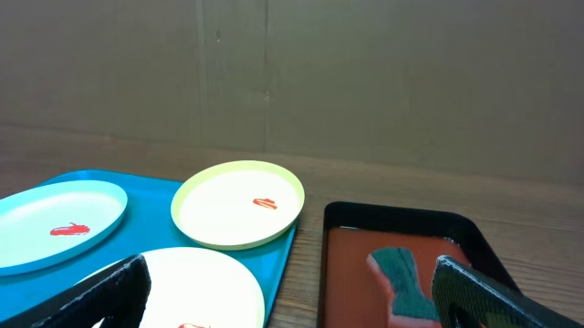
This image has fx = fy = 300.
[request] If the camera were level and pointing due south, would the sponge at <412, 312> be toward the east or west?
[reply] west
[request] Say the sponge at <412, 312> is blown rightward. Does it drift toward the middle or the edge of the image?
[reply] the edge
